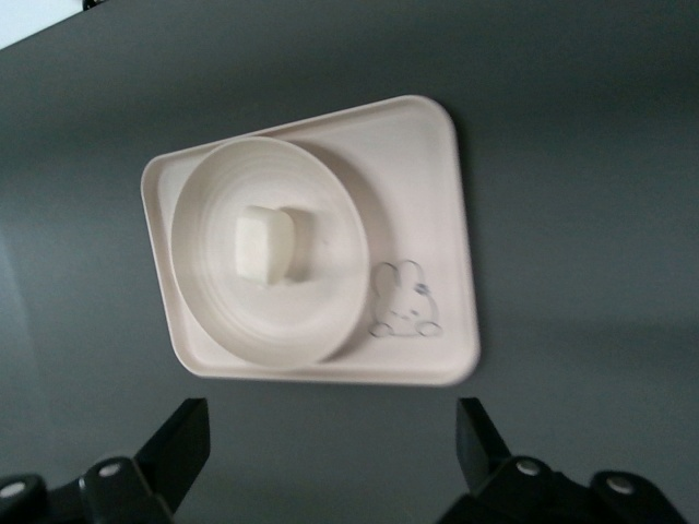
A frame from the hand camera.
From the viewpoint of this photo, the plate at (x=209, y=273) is 40.0 centimeters away.
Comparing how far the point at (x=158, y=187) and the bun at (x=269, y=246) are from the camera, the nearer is the bun at (x=269, y=246).
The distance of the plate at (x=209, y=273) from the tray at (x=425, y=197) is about 21.6 centimeters.
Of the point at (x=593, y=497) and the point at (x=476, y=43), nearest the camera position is the point at (x=593, y=497).
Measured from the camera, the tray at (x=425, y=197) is 31.7 centimeters away.
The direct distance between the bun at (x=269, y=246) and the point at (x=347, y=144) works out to 10.1 centimeters.
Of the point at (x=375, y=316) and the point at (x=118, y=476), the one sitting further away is the point at (x=375, y=316).
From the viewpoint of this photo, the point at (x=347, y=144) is 33.3 centimeters away.
